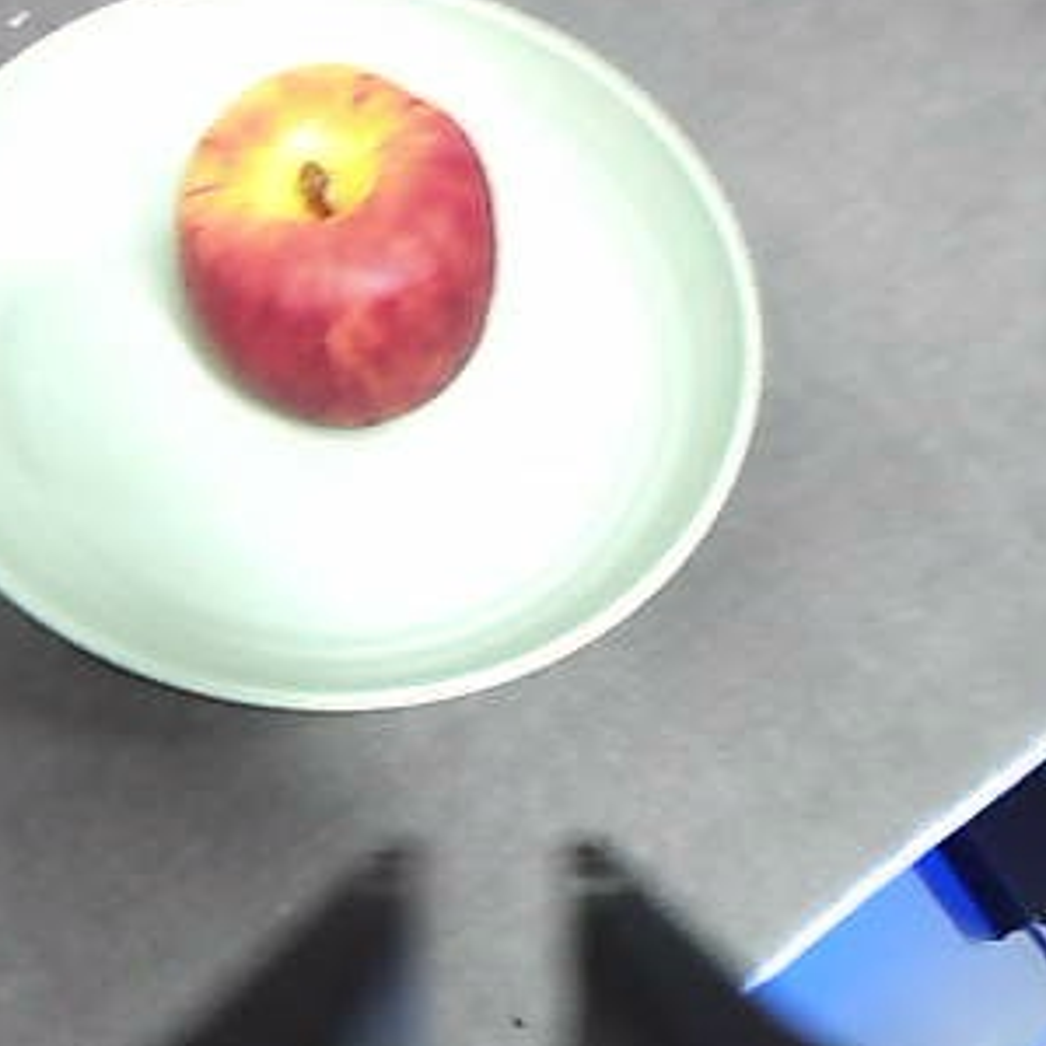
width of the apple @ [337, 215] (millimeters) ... 68
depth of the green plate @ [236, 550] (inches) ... 13.9
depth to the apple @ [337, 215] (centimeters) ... 33.2
